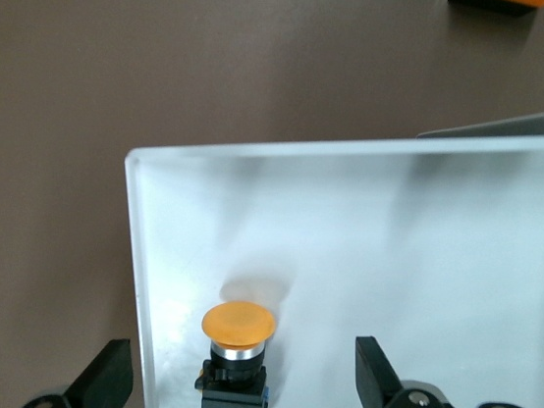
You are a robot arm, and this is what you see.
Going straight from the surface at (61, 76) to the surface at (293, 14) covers 0.255 metres.
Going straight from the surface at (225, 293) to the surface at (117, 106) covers 0.277 metres.
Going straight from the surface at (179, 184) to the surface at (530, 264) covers 0.201 metres.
